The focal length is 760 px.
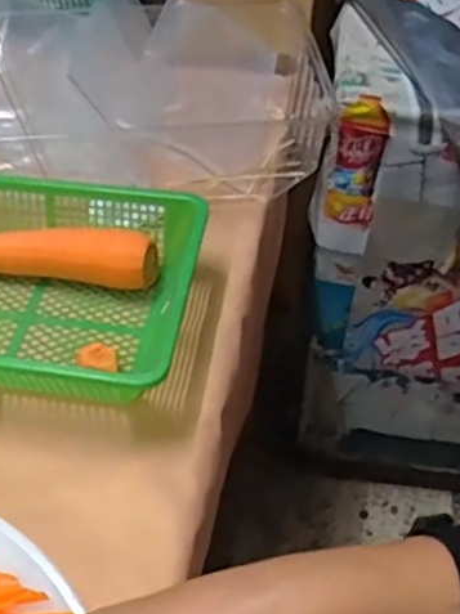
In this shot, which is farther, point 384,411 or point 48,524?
point 384,411

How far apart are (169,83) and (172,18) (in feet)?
0.240

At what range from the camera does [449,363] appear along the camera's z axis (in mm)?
1095

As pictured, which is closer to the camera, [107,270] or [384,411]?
[107,270]

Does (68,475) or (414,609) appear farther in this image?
(68,475)

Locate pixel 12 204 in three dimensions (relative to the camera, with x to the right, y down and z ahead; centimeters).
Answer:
(-20.4, -9.6, 70.6)

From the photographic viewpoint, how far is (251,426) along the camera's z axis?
1366 mm

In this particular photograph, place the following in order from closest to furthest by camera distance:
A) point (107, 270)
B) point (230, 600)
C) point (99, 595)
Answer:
point (230, 600)
point (99, 595)
point (107, 270)

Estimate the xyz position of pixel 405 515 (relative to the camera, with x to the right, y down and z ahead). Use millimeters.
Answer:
(309, 369, 1328)

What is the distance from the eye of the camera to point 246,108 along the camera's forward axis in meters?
0.901

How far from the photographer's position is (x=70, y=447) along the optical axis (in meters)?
0.584

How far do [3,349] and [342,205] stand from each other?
474 mm

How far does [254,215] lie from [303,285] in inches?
12.33

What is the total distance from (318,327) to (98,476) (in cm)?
61.8

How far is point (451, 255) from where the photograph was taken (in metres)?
0.953

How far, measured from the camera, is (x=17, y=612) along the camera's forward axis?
435 millimetres

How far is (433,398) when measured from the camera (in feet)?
3.847

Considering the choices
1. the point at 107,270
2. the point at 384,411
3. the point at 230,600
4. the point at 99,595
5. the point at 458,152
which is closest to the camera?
the point at 230,600

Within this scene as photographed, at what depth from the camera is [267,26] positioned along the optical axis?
890 mm

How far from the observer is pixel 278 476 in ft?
4.491

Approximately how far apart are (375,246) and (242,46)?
0.967 ft

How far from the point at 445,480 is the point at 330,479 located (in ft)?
0.657

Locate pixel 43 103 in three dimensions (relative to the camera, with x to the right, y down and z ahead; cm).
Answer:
(-17.3, -18.8, 70.3)
